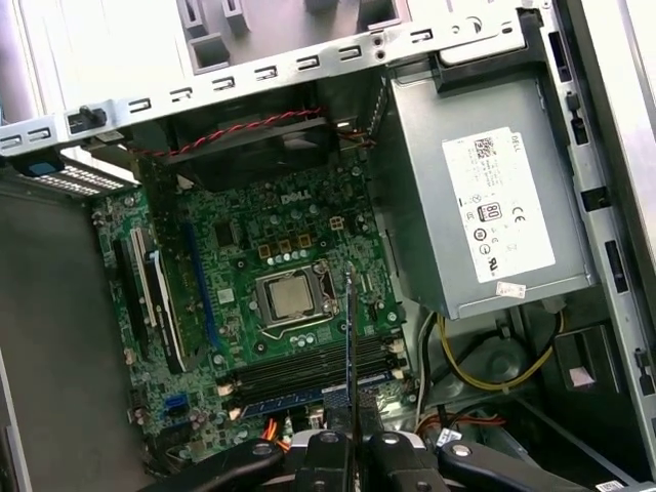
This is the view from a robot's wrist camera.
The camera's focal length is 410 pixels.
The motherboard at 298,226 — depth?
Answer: 35.9 centimetres
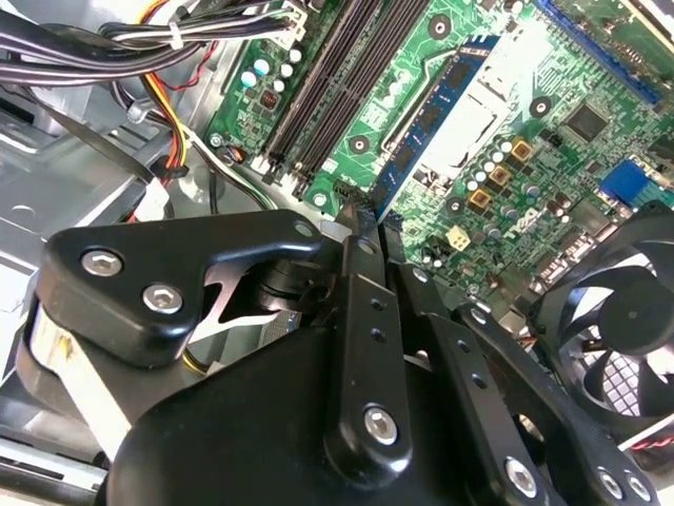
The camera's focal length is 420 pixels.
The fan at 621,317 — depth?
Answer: 19.8 centimetres
